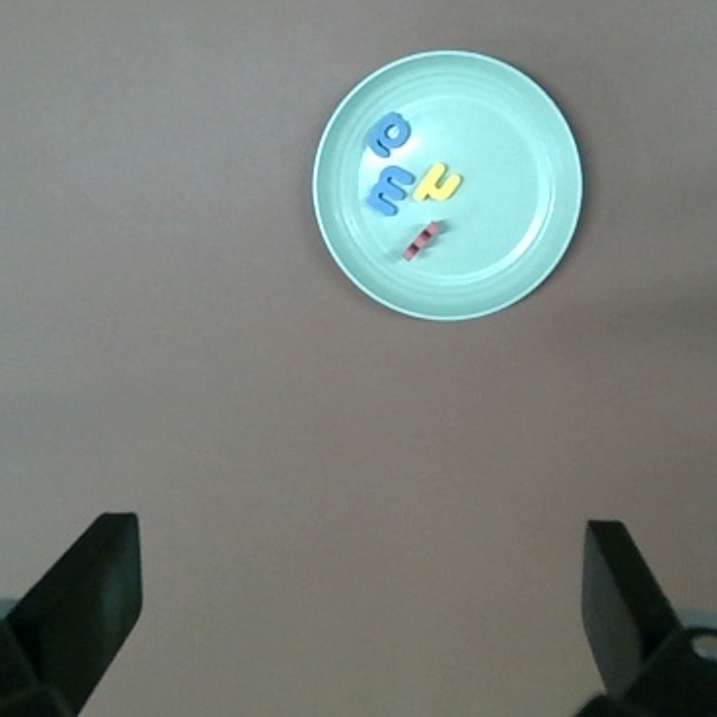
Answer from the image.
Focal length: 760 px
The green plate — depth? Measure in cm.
55.8 centimeters
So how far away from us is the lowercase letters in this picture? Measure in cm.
57.7 centimeters
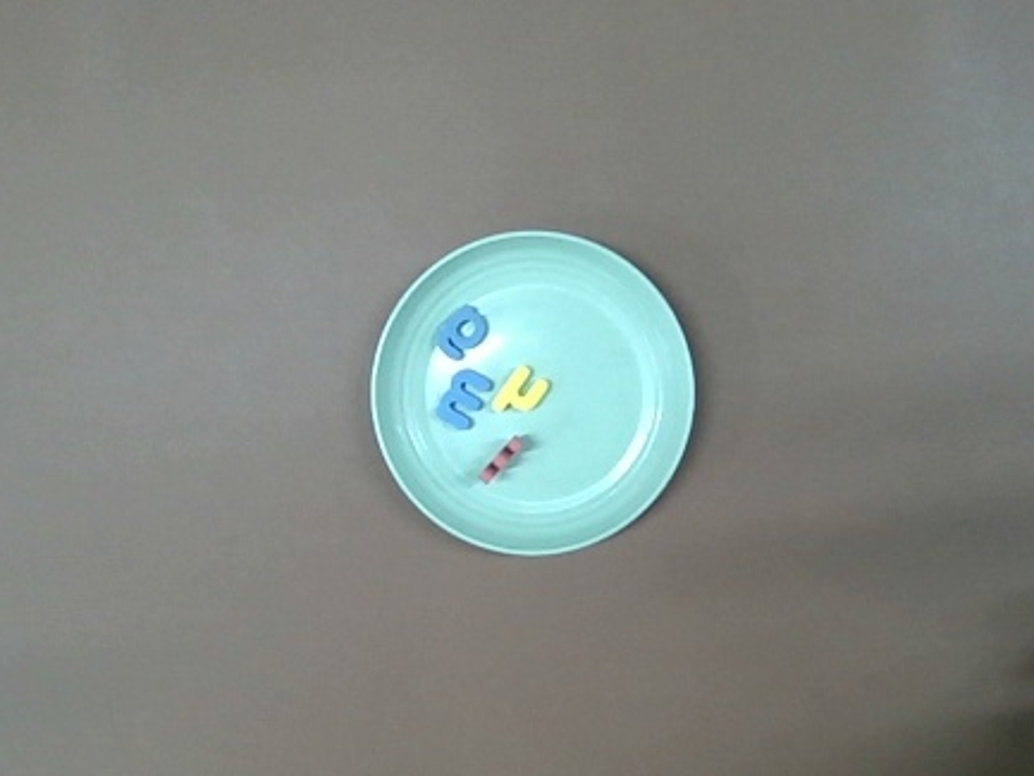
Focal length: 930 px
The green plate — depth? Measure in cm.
58.9 centimeters
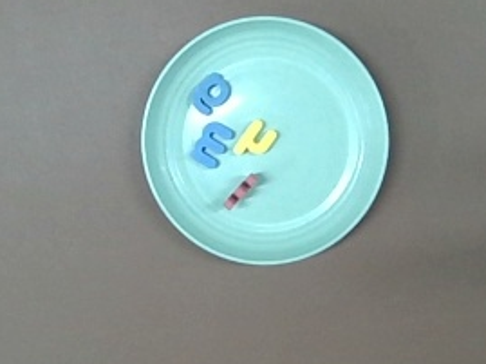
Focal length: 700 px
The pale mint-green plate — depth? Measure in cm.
56.5 centimeters
